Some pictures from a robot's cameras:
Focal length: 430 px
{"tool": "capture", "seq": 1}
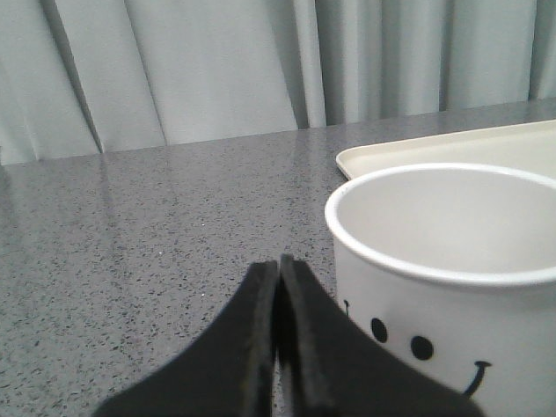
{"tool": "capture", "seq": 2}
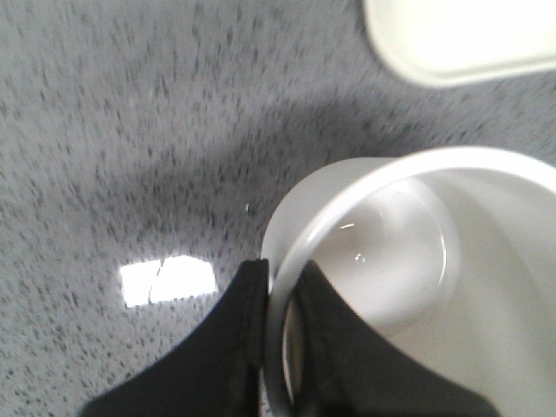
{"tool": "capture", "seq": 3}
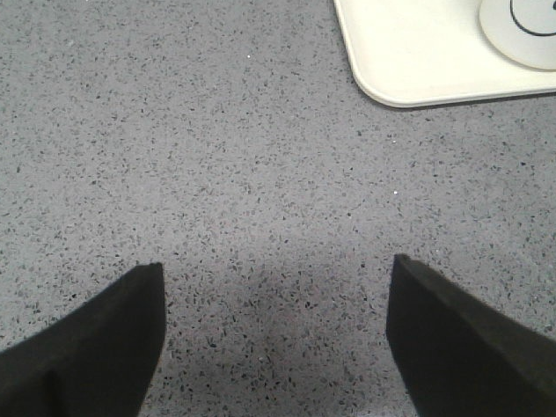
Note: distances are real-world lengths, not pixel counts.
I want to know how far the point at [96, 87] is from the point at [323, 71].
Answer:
roughly 15.8 cm
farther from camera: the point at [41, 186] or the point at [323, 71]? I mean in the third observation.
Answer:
the point at [323, 71]
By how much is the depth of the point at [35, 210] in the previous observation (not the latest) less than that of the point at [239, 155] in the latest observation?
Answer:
8.2 cm
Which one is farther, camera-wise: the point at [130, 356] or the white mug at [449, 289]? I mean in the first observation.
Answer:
the point at [130, 356]
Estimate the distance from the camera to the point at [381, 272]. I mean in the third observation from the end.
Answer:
roughly 13.2 cm
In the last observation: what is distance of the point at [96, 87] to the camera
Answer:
roughly 29.3 cm
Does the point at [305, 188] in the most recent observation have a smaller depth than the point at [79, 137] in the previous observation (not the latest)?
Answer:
no
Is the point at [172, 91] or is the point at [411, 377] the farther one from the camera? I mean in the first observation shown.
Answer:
the point at [172, 91]
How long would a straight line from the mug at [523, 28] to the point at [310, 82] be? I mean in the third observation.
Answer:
roughly 16.5 cm
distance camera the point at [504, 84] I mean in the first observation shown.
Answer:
roughly 62.9 cm
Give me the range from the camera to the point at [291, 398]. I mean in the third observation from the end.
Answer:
roughly 8.7 cm
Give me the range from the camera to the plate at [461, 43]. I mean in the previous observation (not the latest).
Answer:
roughly 20.3 cm
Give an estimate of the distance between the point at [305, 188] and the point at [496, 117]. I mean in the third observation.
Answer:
roughly 14.6 cm
